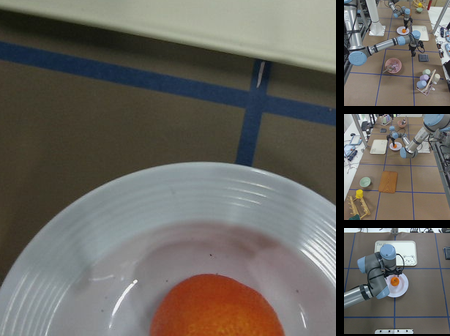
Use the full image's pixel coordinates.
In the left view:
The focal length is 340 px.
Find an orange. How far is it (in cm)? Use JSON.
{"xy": [217, 306], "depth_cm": 15.5}
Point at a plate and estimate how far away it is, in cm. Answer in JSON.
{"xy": [187, 189], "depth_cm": 16.4}
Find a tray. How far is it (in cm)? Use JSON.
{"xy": [239, 13], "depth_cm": 19.3}
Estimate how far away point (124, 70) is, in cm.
19.5
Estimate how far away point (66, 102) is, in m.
0.195
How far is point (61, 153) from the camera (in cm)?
19.6
